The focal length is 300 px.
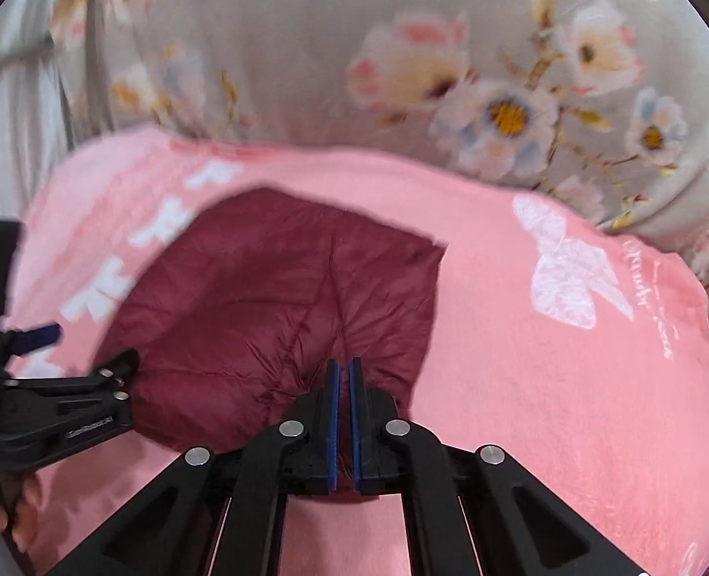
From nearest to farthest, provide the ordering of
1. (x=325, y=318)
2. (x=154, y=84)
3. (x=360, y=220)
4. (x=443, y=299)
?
(x=325, y=318) < (x=360, y=220) < (x=443, y=299) < (x=154, y=84)

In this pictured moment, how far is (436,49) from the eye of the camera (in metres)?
0.308

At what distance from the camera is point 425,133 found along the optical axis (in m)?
0.444

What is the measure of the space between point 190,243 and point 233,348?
12.9 cm

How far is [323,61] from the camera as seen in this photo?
0.351 meters

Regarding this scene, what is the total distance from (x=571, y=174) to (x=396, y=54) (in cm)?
36.6

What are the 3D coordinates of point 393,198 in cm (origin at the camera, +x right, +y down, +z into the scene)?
(5.6, -13.0, 42.3)

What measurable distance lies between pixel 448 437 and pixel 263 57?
1.797 feet

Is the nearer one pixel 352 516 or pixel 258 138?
pixel 352 516

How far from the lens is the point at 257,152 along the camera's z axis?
0.514 meters

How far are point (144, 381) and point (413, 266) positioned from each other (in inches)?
8.45

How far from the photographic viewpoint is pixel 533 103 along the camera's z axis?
33.9 centimetres

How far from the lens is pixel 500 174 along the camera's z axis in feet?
1.554

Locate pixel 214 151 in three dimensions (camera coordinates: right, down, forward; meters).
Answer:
(-0.278, -0.275, 0.516)

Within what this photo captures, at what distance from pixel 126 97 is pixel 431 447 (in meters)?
0.762

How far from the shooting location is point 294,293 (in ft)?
0.690

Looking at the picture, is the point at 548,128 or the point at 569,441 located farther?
the point at 548,128

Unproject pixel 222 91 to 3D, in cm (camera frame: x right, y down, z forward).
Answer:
(-23.2, -35.3, 41.8)

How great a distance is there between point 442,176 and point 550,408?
40.1 centimetres

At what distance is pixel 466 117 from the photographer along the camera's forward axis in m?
0.399

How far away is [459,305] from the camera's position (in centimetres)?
31.8

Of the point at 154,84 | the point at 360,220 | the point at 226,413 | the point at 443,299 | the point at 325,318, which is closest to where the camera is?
the point at 226,413

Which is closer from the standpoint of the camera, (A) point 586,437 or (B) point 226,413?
(B) point 226,413
